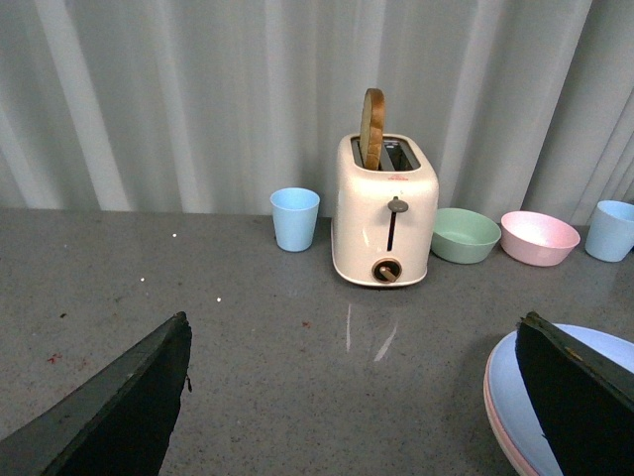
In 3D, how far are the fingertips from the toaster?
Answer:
39.8 cm.
